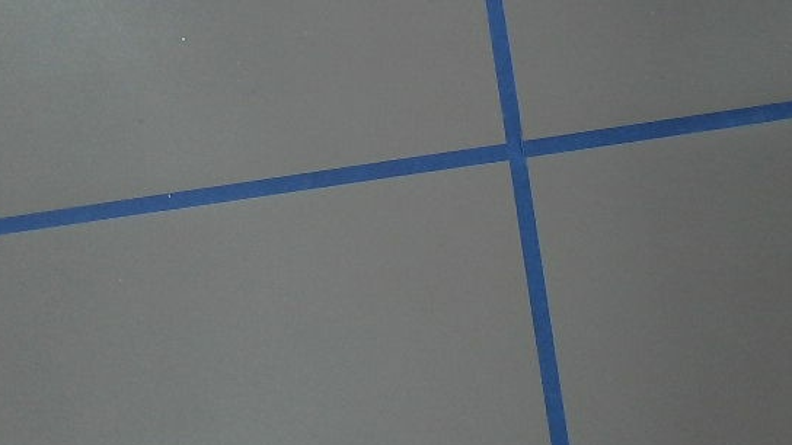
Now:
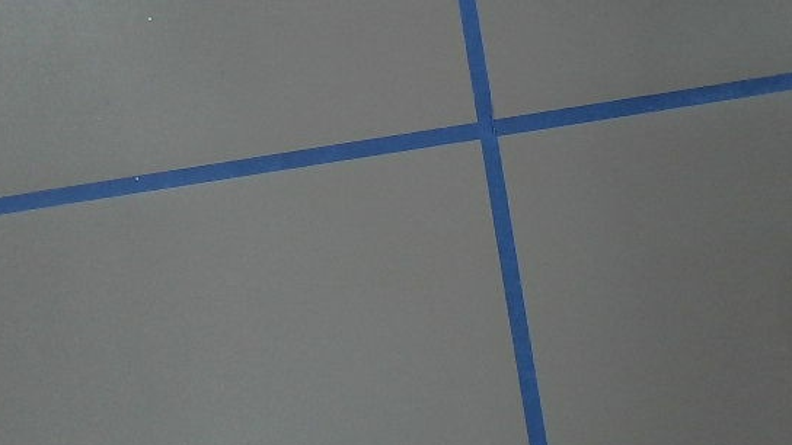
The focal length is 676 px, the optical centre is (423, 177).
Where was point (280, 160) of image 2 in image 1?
[310, 179]
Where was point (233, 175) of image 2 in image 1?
[264, 193]
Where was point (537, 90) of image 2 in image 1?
[567, 112]
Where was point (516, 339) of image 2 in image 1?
[543, 360]
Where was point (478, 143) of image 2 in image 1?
[507, 164]
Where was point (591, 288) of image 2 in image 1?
[620, 311]
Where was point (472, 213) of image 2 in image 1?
[500, 234]
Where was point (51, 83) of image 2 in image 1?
[87, 102]
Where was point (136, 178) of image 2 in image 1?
[169, 195]
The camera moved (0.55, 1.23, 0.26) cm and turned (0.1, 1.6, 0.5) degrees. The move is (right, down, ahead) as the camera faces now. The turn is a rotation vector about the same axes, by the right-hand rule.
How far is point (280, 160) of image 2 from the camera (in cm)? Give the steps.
Same point in image 1: (310, 179)
Lens distortion: small
Without the rotation = (310, 179) rotated by (-0.1, -1.6, -0.5) degrees = (291, 181)
Parallax in y = 181 − 160 = 21 px
Pixels from centre = 181 − 177 = 4 px
Depth = (focal length × move down − pixels from centre × move ahead) ÷ parallax = (676 × 1.23 − 4 × 0.26) ÷ 21 = (831.48 − 1.04) ÷ 21 = 830.44 ÷ 21 = 39.5 cm
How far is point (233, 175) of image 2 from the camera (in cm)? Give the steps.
Same point in image 1: (264, 193)
Lens distortion: small
Without the rotation = (264, 193) rotated by (-0.1, -1.6, -0.5) degrees = (244, 196)
Parallax in y = 196 − 175 = 21 px
Pixels from centre = 196 − 177 = 19 px
Depth = (focal length × move down − pixels from centre × move ahead) ÷ parallax = (676 × 1.23 − 19 × 0.26) ÷ 21 = (831.48 − 4.94) ÷ 21 = 826.54 ÷ 21 = 39.4 cm
